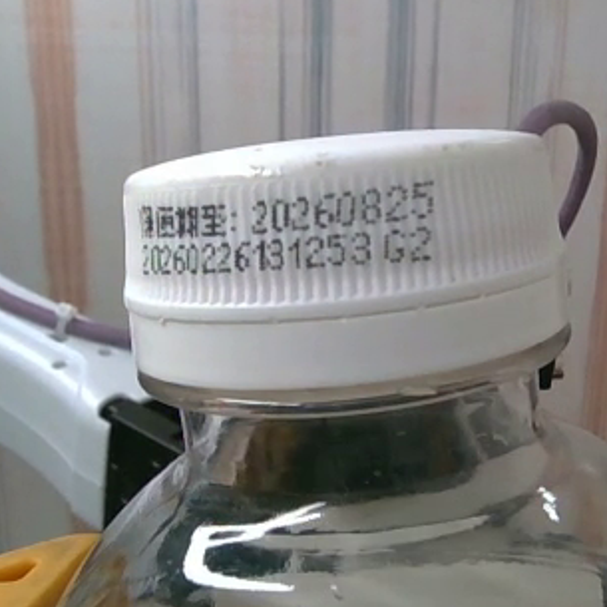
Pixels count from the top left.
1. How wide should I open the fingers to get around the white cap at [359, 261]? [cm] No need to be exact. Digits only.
2
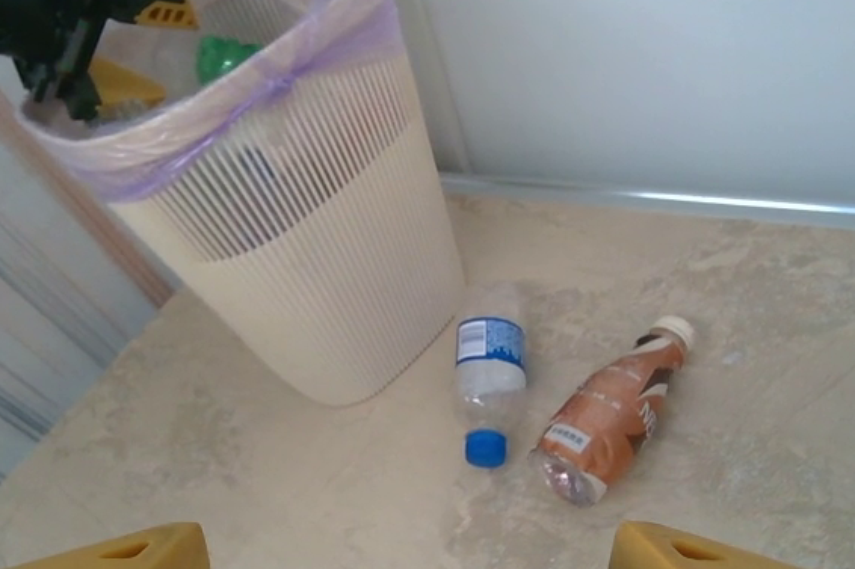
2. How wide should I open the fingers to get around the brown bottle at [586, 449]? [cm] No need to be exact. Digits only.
6
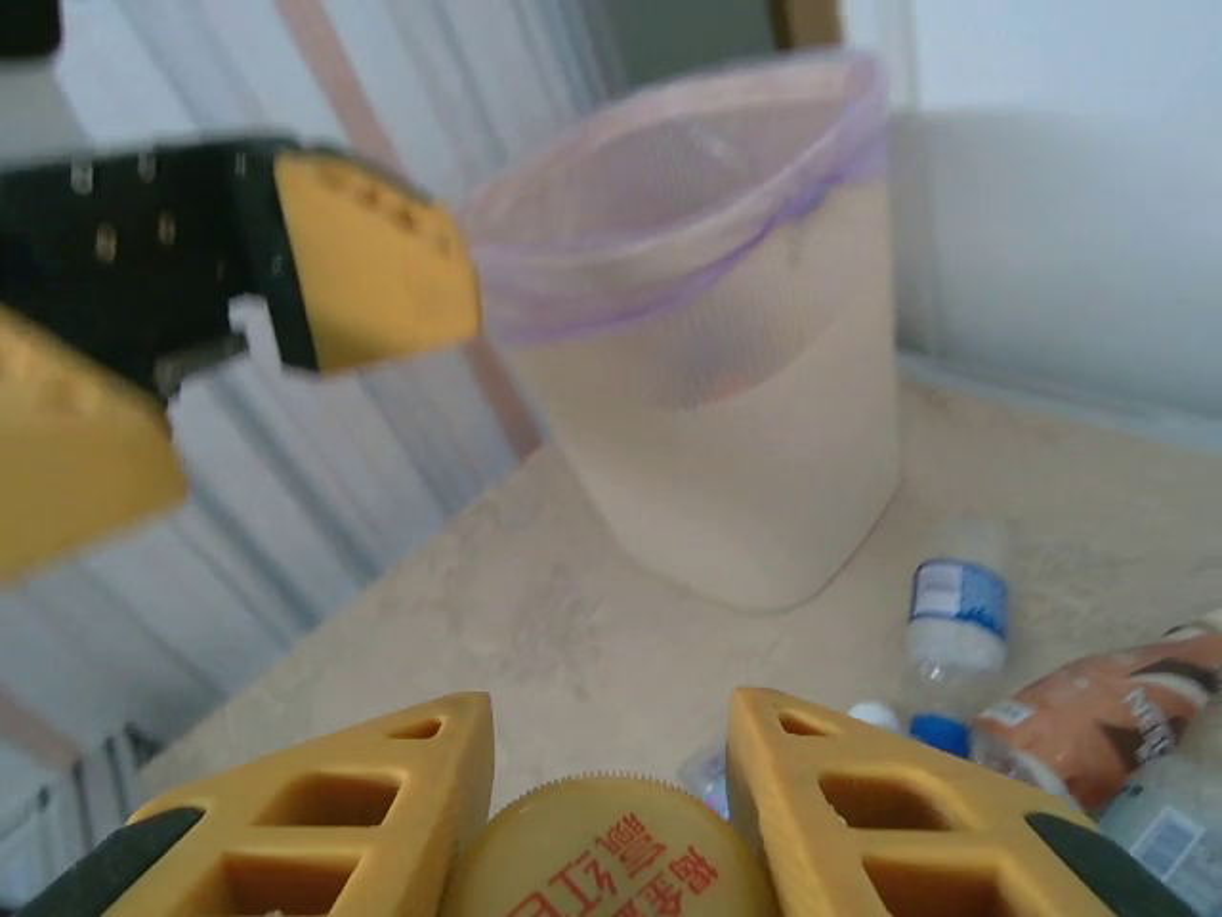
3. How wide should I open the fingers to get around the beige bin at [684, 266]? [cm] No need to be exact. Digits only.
25
